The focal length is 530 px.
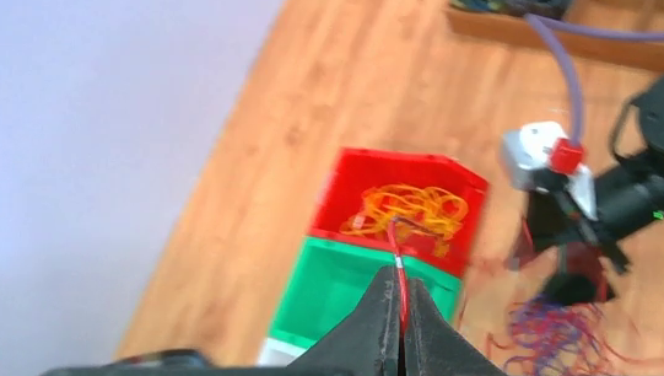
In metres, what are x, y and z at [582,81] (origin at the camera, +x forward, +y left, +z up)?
(0.630, -0.311, 0.133)

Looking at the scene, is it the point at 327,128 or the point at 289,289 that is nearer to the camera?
the point at 289,289

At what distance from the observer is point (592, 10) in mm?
663

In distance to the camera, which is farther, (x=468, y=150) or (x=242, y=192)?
(x=242, y=192)

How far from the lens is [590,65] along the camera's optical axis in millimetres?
635

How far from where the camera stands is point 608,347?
1.587 ft

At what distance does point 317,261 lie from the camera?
0.629 metres

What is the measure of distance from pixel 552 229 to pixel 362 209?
0.940ft

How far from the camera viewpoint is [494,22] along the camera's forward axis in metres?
0.690

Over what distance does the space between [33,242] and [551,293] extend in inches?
23.95

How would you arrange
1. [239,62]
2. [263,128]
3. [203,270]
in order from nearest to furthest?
[203,270]
[263,128]
[239,62]

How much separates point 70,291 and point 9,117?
230mm

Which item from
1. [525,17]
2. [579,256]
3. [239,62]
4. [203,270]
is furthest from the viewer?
[239,62]

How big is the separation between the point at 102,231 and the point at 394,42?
495mm

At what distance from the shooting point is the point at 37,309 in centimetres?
70.3

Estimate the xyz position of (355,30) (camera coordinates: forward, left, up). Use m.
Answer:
(0.867, -0.040, 0.252)

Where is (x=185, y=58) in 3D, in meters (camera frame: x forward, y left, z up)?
(0.842, 0.215, 0.193)

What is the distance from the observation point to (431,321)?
0.101 metres

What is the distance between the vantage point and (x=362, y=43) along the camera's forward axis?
0.845 meters

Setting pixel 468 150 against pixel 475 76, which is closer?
pixel 468 150

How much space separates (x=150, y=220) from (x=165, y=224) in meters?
0.027

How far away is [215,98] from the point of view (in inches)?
35.14

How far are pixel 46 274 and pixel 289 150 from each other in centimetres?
35.3
